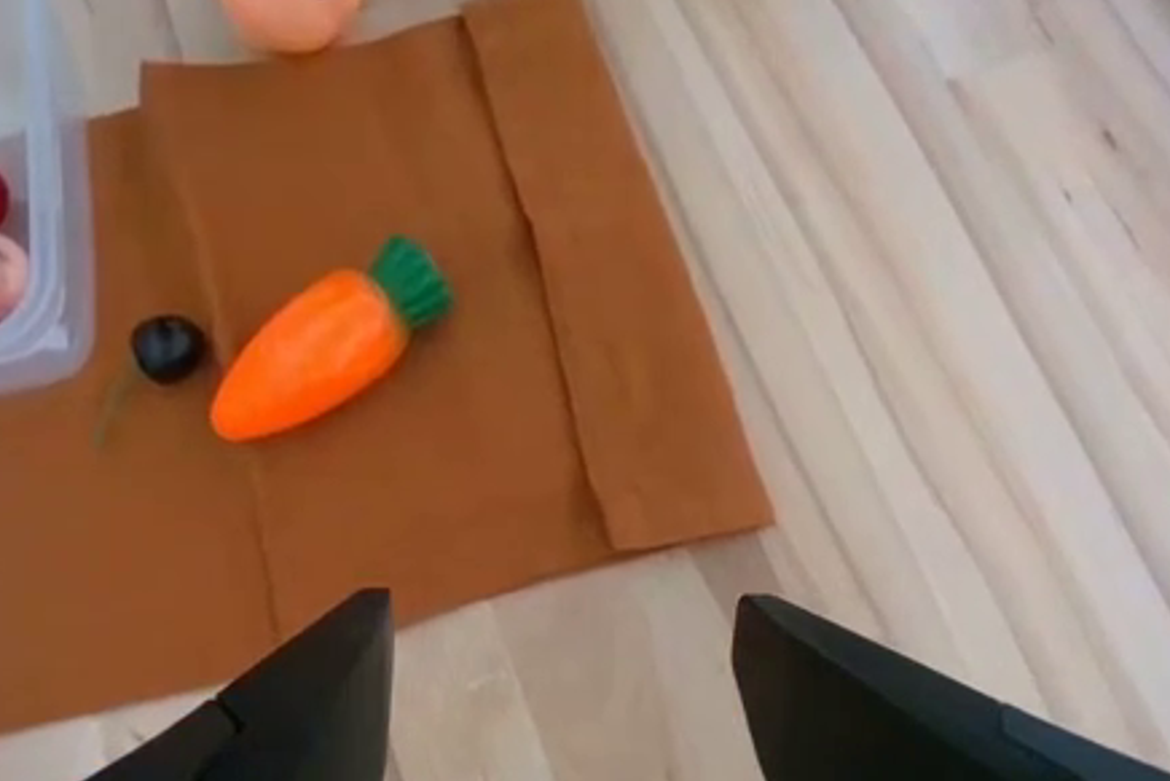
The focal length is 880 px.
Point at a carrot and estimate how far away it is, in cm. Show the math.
Location: (328, 344)
Edge pixels: (215, 425), (436, 267)
Apparent size = √((436 - 215)² + (425 - 267)²) = 272 px
Actual size ≈ 9.2 cm
Distance = focal length · actual size / apparent size = 880 · 9.2 / 272 = 29.8 cm
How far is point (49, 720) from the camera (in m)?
0.29
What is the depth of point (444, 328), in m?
0.32
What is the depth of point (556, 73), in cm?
34.2
